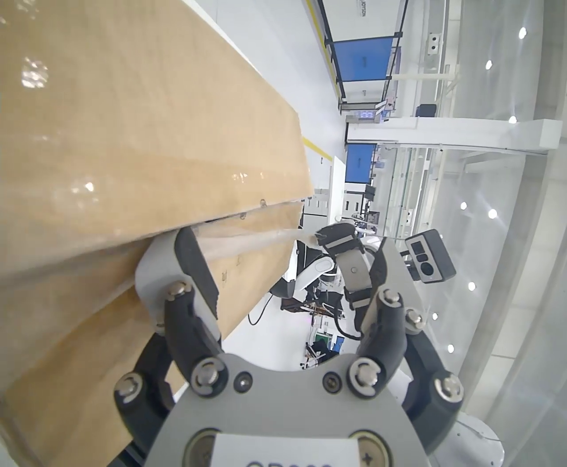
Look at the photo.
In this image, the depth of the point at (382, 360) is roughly 0.063 m.
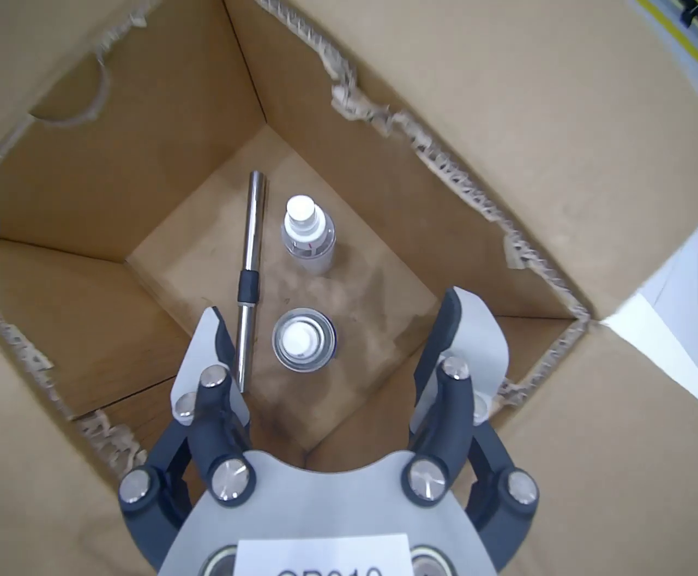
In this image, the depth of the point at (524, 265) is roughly 0.127 m.
